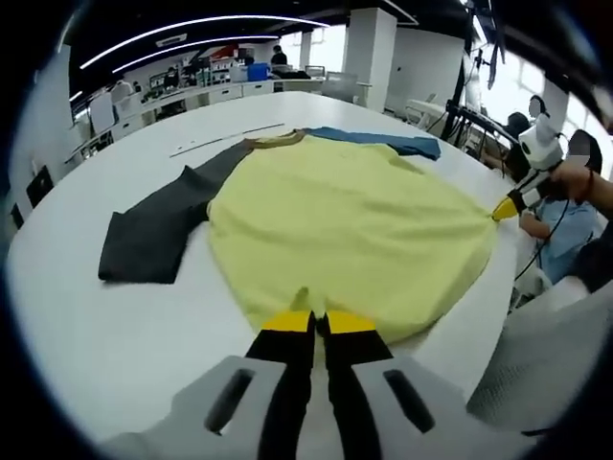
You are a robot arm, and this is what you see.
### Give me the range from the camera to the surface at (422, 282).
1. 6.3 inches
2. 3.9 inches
1

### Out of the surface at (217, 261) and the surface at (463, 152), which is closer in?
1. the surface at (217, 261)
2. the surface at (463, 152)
1

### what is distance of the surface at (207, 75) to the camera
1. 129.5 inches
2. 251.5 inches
1

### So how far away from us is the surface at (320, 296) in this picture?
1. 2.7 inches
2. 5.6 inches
2

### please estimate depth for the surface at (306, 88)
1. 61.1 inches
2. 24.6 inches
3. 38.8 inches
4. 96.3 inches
4

